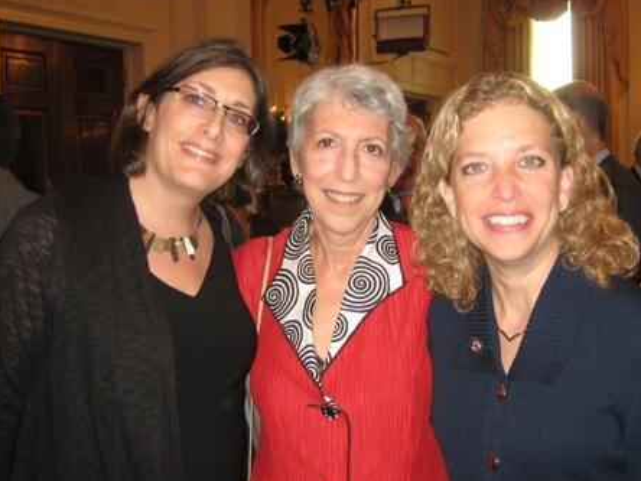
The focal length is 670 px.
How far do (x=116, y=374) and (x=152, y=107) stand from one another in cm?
68

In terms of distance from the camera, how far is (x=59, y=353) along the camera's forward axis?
1.46 meters

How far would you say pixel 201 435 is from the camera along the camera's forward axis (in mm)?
1643

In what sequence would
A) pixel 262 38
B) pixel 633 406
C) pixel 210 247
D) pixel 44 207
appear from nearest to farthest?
pixel 633 406 → pixel 44 207 → pixel 210 247 → pixel 262 38

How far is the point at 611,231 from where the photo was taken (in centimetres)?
147

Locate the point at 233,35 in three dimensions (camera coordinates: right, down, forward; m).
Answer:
(-0.87, -2.06, 6.76)

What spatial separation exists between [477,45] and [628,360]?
409 inches

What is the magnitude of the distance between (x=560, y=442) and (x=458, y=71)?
10.2 m

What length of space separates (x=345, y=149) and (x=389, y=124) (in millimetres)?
155

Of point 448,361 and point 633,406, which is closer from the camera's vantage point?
point 633,406

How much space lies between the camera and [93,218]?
1557 mm

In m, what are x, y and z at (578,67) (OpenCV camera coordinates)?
(3.89, -2.61, 9.84)

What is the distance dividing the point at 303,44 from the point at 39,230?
20.1ft

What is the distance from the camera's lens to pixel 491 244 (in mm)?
1414

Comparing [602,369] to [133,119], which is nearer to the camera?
[602,369]

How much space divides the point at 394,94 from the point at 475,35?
9.85 meters

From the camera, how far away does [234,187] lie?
2.06m

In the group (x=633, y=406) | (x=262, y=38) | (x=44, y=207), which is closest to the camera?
(x=633, y=406)

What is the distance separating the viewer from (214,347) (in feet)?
5.42

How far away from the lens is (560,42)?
10483mm

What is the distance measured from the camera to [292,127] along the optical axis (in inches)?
74.4

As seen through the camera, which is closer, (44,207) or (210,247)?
(44,207)

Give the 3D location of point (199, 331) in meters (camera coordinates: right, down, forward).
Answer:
(-0.29, 0.22, 1.64)
